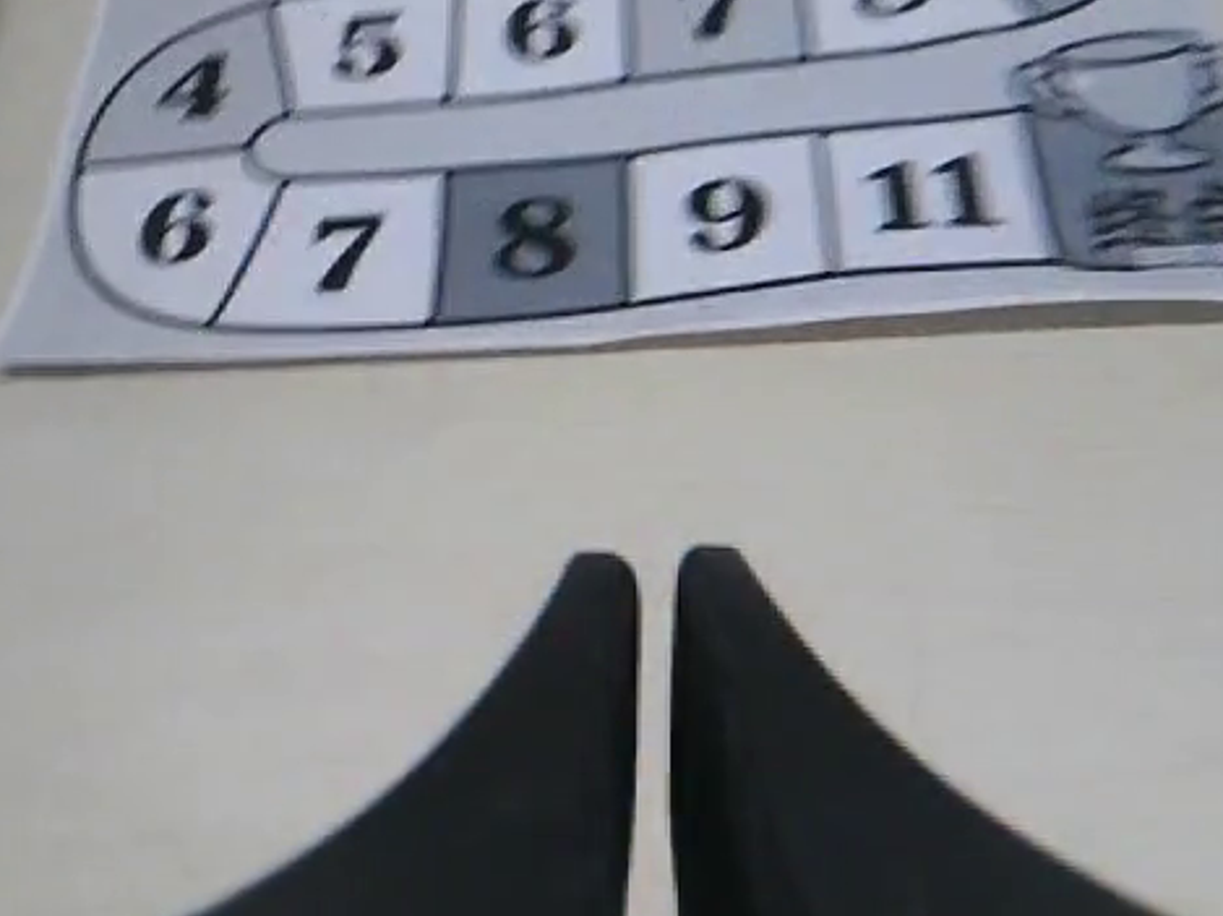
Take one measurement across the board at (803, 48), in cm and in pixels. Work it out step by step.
Physical size ≈ 29.9 cm
Edge pixels: (82, 80), (1218, 30)
Apparent size = √((1218 - 82)² + (80 - 30)²) = 1137 px
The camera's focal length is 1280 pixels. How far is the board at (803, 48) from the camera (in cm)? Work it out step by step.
Distance = focal length · physical size / apparent size = 1280 · 29.9 / 1137 = 33.7 cm
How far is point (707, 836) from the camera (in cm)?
9.0
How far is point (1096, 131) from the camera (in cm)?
29.7
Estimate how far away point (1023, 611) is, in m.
0.244
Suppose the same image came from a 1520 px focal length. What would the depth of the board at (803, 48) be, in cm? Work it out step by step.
Distance = focal length · physical size / apparent size = 1520 · 29.9 / 1137 = 40.0 cm
